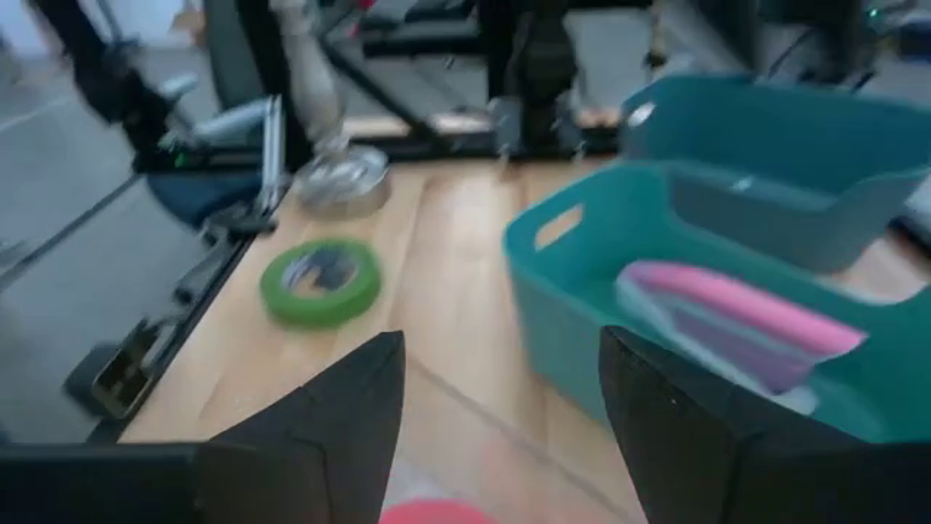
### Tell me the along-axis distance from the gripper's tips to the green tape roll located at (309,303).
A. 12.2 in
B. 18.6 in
A.

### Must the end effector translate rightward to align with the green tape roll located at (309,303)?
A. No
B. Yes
A.

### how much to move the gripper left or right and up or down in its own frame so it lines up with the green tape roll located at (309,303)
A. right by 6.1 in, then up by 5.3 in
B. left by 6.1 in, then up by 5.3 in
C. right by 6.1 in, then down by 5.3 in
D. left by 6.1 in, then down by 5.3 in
D.

